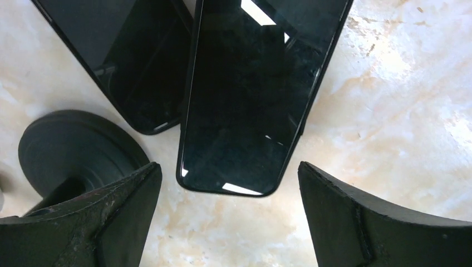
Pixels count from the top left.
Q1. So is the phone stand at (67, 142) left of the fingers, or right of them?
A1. left

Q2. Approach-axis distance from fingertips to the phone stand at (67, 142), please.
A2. ~0.029 metres

